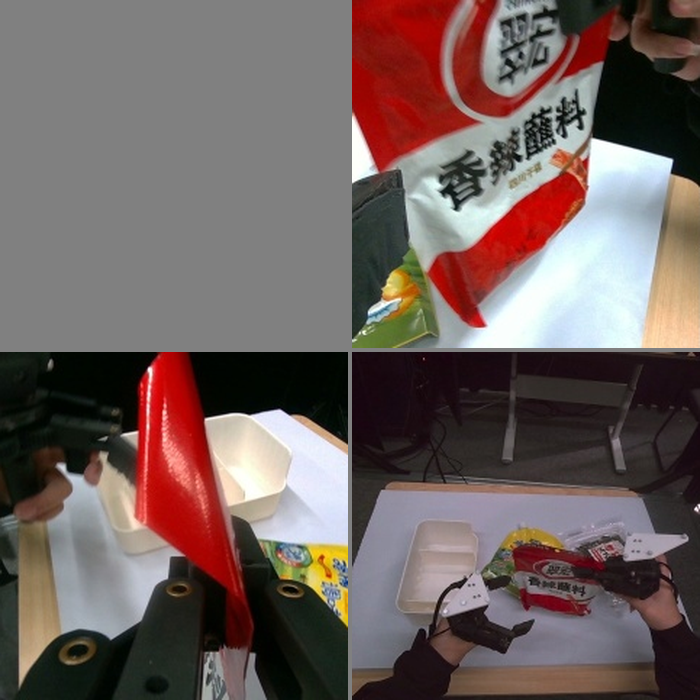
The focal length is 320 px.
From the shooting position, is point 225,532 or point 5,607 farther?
point 5,607

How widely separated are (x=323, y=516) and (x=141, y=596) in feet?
0.88

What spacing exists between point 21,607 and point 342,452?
54.7 centimetres

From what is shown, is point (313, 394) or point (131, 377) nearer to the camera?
point (131, 377)

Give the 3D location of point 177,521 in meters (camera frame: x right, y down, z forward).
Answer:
(0.001, -0.001, 0.070)

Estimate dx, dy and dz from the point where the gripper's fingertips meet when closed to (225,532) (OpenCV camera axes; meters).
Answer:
(-0.001, -0.005, -0.040)

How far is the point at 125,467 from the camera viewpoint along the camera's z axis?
8.94 inches

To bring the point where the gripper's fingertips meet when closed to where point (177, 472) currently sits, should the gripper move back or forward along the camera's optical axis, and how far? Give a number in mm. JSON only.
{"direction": "back", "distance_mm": 41}

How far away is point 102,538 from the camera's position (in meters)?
0.41

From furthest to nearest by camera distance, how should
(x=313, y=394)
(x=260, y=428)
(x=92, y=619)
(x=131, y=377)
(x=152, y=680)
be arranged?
(x=313, y=394), (x=131, y=377), (x=260, y=428), (x=92, y=619), (x=152, y=680)

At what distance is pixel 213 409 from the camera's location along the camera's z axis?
1.44 meters

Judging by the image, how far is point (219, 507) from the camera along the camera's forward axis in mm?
72

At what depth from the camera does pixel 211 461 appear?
0.241 ft

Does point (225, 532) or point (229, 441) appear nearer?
point (225, 532)

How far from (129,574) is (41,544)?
0.14 meters

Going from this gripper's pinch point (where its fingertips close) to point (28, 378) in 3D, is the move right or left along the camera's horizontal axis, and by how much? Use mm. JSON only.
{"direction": "left", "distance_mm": 108}

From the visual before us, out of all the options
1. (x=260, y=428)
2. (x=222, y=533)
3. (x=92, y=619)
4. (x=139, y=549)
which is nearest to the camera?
(x=222, y=533)

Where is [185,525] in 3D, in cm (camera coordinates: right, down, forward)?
(0.3, 0.0, 7.0)

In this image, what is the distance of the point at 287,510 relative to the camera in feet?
1.43

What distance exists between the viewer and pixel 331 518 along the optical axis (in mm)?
419

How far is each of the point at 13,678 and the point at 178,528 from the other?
0.34m

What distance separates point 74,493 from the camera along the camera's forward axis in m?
0.49

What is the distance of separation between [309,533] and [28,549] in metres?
0.37

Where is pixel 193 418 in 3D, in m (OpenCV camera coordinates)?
(0.005, -0.025, 0.074)

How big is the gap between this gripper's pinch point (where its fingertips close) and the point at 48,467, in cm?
19.7

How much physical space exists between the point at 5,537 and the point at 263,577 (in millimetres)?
137

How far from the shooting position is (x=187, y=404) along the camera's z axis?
0.242ft
